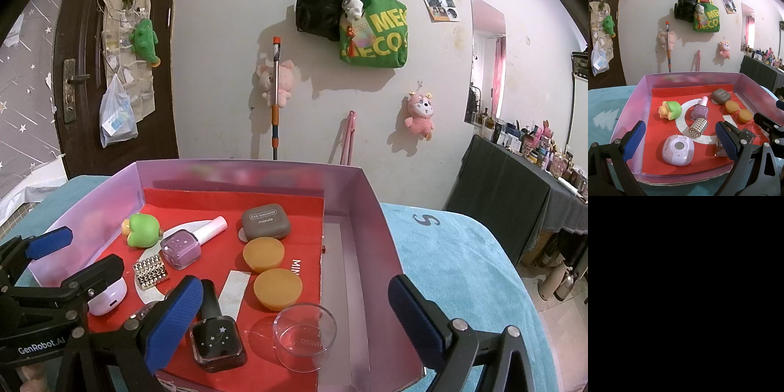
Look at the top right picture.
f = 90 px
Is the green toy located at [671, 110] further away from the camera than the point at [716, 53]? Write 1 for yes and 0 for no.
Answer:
0
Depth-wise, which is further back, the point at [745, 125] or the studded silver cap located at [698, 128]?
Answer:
the point at [745, 125]
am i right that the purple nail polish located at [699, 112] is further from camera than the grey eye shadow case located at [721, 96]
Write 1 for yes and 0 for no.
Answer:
0
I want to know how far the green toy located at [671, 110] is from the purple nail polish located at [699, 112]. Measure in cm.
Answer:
5.8 cm
